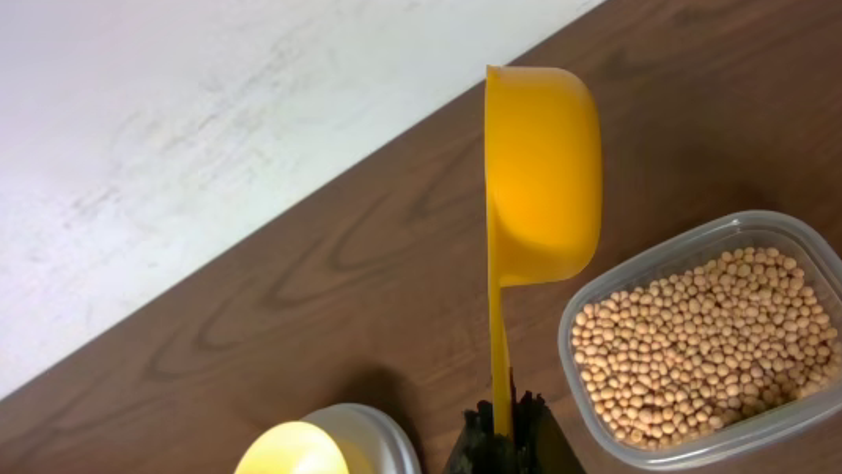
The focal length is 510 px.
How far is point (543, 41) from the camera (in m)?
0.52
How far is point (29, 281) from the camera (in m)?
0.56
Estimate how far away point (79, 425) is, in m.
0.63
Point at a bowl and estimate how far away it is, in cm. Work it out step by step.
Pixel: (749, 227)
Edge pixels: (672, 238), (764, 445)
Size in the image = √((764 − 672)² + (445 − 238)²) = 227 px
Actual size ≈ 12.3 cm
Distance = focal length × actual size ÷ size in the image = 510 × 12.3 ÷ 227 = 27.6 cm
